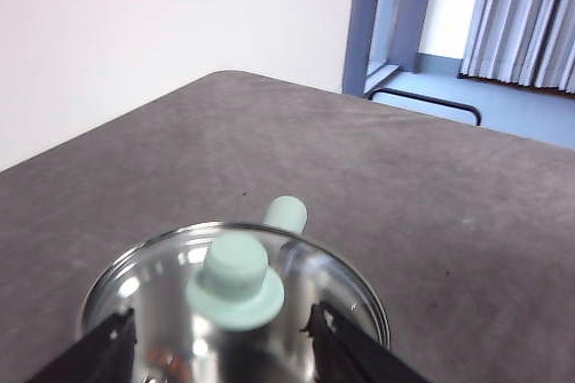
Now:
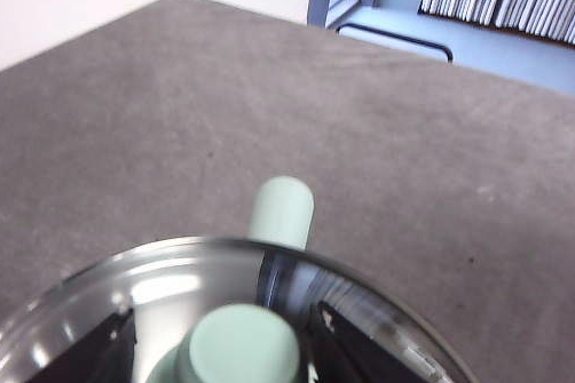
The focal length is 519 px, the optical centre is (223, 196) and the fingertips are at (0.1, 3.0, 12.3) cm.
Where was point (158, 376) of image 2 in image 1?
[197, 272]
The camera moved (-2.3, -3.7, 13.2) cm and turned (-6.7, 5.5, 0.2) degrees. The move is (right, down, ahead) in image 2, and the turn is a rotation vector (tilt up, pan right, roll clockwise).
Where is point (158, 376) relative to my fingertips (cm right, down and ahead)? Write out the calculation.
In image 1: (197, 272)
Lens distortion: small
With the camera's turn undone = (197, 272) rotated by (6.7, -5.5, -0.2) degrees = (147, 211)
Parallax in y = 211 - 376 = -165 px
Pixels from centre = 211 - 196 = 15 px
Depth = (focal length * move down - pixels from centre * move ahead) / parallax = (519 * (-3.7) - 15 * 13.2) / (-165) = (-1920.3 - 198) / (-165) = -2118.3 / (-165) = 12.8 cm
Right of the camera = (x - centre x) * depth / focal length = (158 - 223) * 12.8 / 519 = -1.6 cm
Down from the camera = (y - centre y) * depth / focal length = (376 - 196) * 12.8 / 519 = 4.4 cm
Offset = (right, down, depth) - fingertips = (-1.6, 4.4, 12.8) - (0.1, 3.0, 12.3) = (-1.7, 1.4, 0.5) cm
Between the fingers? maybe
